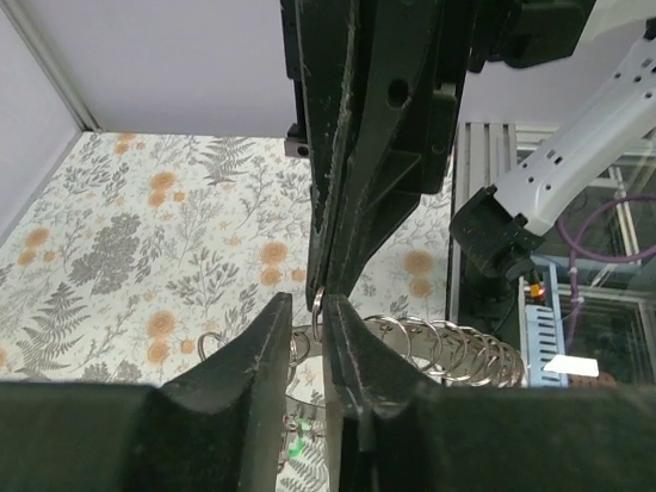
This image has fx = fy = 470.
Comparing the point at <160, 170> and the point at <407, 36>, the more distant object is the point at <160, 170>.
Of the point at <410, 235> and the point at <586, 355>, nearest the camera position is the point at <586, 355>.
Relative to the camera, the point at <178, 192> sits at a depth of 76.4 cm.
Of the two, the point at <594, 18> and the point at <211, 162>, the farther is the point at <211, 162>.
